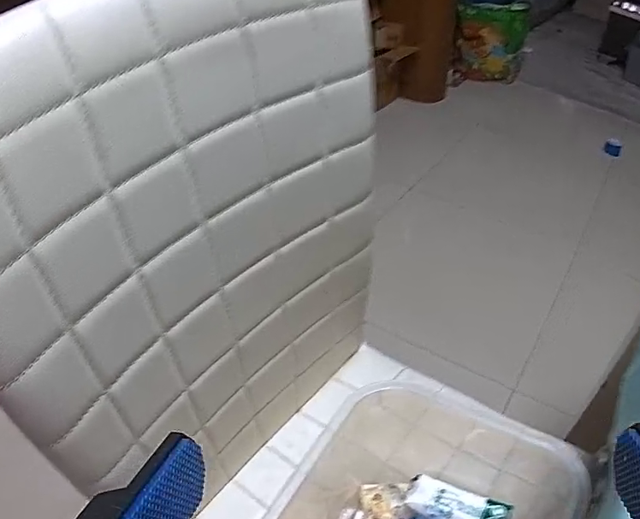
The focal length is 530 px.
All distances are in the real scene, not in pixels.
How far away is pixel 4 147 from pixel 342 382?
510 millimetres

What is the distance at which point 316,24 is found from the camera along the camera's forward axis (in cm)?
38.1

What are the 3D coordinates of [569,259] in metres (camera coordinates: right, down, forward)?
(0.759, -0.005, 1.480)

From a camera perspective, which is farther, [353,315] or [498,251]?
[498,251]

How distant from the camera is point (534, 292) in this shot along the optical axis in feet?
4.545

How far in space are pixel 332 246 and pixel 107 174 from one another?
0.835 feet

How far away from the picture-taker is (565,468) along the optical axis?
1.252ft

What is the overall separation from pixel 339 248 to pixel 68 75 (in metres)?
0.319

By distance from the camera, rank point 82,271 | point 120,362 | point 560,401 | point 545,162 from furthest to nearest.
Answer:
1. point 545,162
2. point 560,401
3. point 120,362
4. point 82,271

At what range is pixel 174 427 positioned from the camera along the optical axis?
1.417 feet

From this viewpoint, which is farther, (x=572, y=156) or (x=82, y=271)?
(x=572, y=156)

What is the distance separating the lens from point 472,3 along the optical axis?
2.271m

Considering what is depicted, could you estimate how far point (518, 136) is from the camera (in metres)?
2.040

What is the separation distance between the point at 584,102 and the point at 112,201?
2.622m

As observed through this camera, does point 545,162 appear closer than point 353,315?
No

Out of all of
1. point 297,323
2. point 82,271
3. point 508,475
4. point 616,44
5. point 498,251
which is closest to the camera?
point 82,271

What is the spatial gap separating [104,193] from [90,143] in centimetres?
3.4

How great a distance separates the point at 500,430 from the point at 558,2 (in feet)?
13.068

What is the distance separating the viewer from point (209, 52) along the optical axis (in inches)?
13.07

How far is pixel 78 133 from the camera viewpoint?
28.1 cm

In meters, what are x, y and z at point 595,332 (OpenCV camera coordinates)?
(0.736, 0.194, 1.267)

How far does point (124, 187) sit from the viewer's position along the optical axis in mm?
318

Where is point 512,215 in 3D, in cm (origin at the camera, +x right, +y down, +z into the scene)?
(62.6, -15.1, 164.2)
